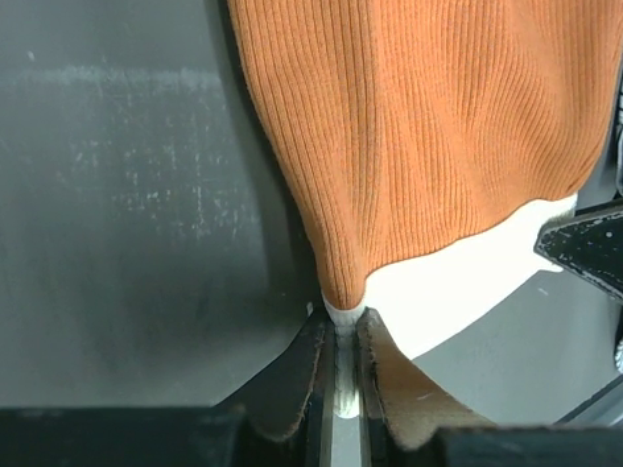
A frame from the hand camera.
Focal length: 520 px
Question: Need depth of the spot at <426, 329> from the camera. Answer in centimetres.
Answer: 17.2 centimetres

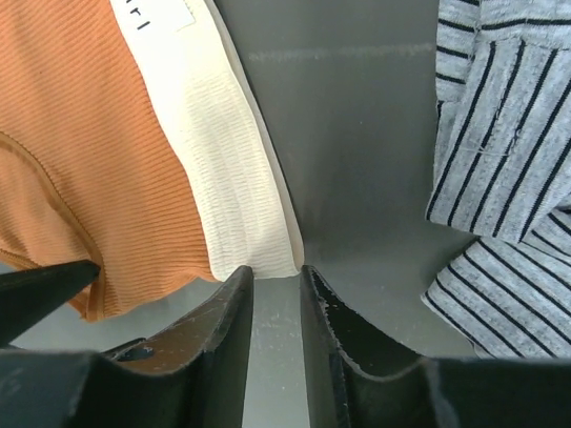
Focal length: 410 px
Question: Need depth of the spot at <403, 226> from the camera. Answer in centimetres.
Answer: 13.4 centimetres

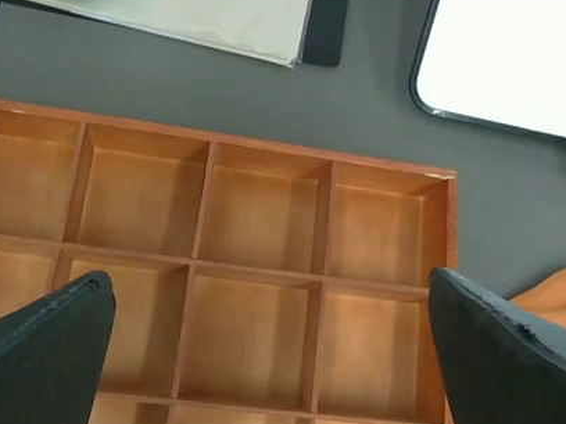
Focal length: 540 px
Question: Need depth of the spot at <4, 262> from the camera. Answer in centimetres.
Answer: 35.8 centimetres

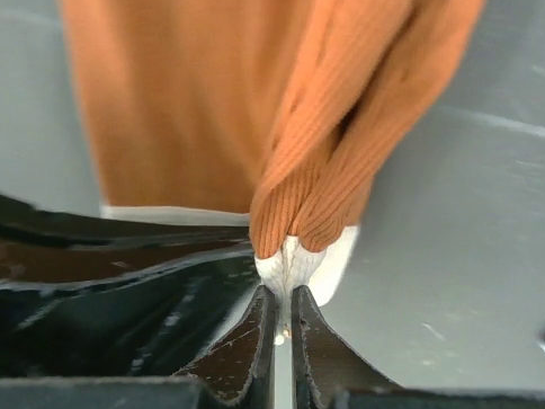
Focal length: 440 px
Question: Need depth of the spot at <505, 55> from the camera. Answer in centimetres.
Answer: 13.0 centimetres

